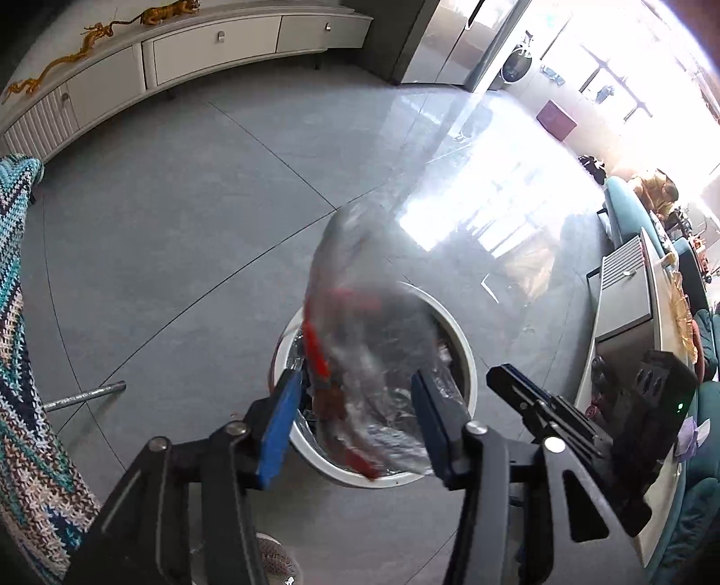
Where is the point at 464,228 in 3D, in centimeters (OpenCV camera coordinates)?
(35.5, -24.6, 83.6)

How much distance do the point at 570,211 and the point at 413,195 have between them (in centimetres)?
126.7

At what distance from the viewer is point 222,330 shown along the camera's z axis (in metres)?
0.516

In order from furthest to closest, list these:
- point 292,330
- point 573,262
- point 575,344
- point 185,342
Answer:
1. point 573,262
2. point 575,344
3. point 185,342
4. point 292,330

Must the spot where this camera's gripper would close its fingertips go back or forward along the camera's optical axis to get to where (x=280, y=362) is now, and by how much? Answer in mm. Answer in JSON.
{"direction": "forward", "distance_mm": 145}

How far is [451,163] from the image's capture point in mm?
990

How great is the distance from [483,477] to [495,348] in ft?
2.384

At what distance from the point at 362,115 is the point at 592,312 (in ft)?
4.475

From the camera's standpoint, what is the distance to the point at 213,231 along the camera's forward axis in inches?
23.39

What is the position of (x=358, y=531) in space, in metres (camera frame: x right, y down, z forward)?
(0.005, 0.467, 0.423)

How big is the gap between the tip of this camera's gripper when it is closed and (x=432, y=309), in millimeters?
249

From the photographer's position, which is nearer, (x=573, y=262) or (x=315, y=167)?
(x=315, y=167)

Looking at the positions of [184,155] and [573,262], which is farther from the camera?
[573,262]

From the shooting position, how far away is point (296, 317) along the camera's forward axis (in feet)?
0.970

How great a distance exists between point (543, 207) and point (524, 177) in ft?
0.706

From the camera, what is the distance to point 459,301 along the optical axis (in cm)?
70.9

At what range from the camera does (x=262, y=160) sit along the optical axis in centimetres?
72.4

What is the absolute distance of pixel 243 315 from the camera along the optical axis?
0.541 metres

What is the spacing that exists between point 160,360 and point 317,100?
1135 mm

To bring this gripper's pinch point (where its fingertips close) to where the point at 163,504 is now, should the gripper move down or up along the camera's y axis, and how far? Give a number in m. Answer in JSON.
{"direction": "down", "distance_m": 0.016}

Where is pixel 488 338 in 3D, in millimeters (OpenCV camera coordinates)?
(364, 94, 691)

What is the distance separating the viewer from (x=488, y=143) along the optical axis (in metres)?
1.233

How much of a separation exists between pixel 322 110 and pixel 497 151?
0.977 meters

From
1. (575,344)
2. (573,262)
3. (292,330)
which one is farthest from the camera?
(573,262)

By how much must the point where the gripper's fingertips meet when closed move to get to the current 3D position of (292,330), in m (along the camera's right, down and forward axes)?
(-0.068, -0.006, 0.161)

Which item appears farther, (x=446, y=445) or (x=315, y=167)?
(x=315, y=167)

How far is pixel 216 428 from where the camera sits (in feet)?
1.443
